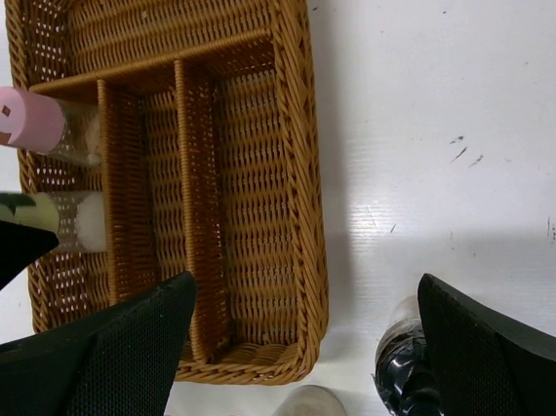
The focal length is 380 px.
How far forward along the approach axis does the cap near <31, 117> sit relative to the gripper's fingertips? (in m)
Approximately 0.174 metres

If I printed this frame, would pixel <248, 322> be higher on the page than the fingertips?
No

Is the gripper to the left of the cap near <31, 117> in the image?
No

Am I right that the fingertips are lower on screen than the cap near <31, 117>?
Yes

